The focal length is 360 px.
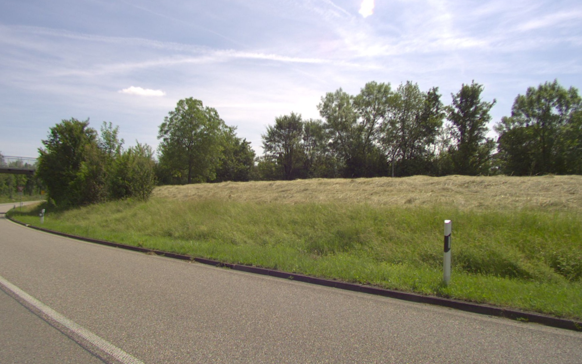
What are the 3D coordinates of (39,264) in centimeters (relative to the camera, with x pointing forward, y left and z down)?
(808, 593, 188)

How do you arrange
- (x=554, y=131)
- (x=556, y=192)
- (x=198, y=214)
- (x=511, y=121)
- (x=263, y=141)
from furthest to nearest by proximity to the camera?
(x=263, y=141) → (x=511, y=121) → (x=554, y=131) → (x=198, y=214) → (x=556, y=192)

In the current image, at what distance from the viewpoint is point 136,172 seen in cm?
2347

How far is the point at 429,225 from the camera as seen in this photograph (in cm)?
926

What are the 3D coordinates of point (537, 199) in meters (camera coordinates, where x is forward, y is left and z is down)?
(10.05, -6.69, 0.46)

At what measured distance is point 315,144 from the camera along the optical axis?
46.6 m

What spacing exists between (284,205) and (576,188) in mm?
9025

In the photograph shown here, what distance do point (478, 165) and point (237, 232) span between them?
30.2 metres

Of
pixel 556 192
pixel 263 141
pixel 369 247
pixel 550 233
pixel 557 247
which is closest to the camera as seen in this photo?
pixel 557 247

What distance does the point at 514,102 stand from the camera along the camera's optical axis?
33.4m

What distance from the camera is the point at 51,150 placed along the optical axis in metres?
33.4

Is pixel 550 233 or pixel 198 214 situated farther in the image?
pixel 198 214

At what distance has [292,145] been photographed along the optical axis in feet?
168

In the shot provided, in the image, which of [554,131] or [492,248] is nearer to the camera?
[492,248]

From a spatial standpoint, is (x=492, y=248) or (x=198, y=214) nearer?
(x=492, y=248)

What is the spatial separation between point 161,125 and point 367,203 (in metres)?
35.5

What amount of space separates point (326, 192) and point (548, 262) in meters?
9.72

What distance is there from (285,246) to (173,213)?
29.8 ft

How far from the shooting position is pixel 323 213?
1250cm

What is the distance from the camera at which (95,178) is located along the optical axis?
2902 centimetres

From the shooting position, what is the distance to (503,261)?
7.08 meters

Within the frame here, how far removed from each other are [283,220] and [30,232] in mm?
14115

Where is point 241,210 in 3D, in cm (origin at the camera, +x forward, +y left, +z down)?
(1436, 202, 114)
